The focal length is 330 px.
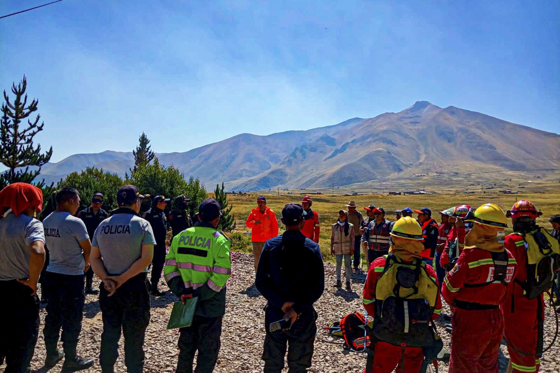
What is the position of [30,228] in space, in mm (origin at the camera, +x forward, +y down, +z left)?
(3631, 459, 2708)

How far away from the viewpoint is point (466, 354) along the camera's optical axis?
352cm

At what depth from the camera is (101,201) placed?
790cm

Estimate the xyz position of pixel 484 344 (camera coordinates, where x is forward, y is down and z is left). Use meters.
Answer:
(3.49, 1.65, -2.14)

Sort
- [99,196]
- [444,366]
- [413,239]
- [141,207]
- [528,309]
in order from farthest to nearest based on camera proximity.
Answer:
[141,207]
[99,196]
[444,366]
[528,309]
[413,239]

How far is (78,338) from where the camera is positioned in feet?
17.5

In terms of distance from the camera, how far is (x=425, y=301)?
3201 millimetres

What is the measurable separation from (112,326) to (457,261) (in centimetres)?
403

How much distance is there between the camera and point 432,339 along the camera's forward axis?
325 cm

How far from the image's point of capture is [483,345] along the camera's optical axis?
3488 mm

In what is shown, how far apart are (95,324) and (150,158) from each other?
149 feet

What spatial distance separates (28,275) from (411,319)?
399cm

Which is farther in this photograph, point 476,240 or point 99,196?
point 99,196

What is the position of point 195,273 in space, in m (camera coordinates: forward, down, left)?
(3.78, 0.98, 0.95)

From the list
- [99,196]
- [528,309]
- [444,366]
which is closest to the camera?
[528,309]

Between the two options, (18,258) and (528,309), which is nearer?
(18,258)

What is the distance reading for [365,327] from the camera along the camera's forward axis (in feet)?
11.9

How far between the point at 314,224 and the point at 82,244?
6.55 metres

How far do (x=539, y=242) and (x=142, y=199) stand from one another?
831 cm

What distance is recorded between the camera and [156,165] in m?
20.7

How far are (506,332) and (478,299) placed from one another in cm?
135

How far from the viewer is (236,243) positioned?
17000 millimetres

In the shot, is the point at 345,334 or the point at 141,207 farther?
the point at 141,207
